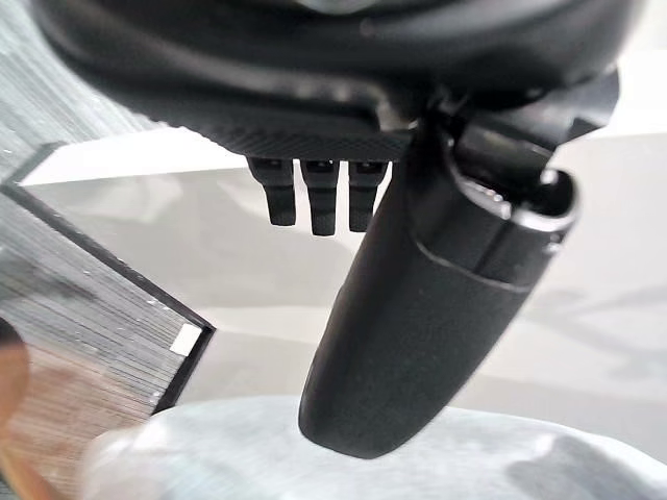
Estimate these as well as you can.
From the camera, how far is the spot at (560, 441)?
18.0 cm, roughly.
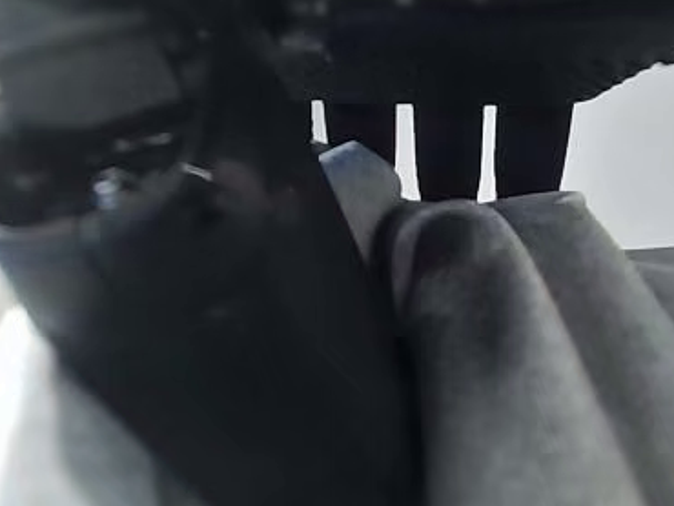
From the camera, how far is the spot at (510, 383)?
6.1 cm, roughly.
